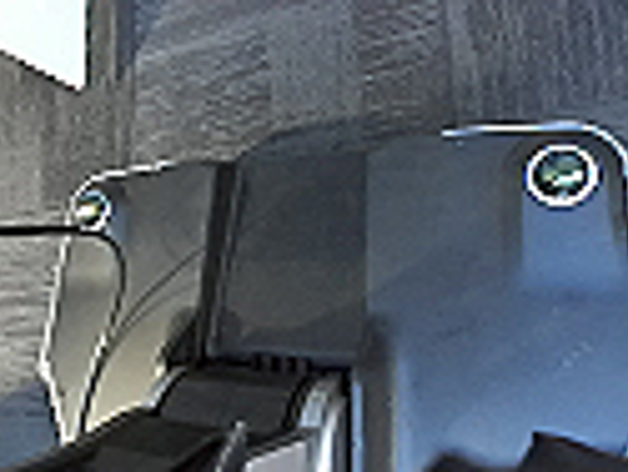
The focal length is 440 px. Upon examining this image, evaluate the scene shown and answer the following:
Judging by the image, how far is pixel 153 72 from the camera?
2.962 ft

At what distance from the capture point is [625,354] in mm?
337

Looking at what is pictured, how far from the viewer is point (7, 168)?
1035 millimetres

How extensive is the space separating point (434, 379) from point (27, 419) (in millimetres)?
926

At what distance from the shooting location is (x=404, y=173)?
412 mm

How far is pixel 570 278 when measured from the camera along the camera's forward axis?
0.36m

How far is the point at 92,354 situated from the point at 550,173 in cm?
53.0

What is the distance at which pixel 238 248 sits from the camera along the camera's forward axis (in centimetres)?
46.8

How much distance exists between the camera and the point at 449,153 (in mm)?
400

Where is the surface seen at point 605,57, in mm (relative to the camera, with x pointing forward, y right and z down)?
(615, 406, -249)

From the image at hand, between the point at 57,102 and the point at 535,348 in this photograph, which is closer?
the point at 535,348

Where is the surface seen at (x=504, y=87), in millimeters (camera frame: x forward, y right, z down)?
(659, 285, -221)

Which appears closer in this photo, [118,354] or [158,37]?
[118,354]

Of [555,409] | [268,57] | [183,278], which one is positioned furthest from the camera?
[268,57]

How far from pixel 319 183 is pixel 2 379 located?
93.8 cm

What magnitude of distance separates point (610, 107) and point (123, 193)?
0.66 metres

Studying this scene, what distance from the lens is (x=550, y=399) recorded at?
34.8cm

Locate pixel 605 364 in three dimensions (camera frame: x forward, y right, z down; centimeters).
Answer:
(34.0, 22.6, 10.0)

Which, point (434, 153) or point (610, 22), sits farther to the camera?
point (610, 22)

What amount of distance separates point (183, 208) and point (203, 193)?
3.1 centimetres

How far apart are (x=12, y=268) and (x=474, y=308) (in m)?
1.02

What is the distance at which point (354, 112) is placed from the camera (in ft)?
2.43

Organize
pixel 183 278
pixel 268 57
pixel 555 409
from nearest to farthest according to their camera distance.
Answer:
1. pixel 555 409
2. pixel 183 278
3. pixel 268 57
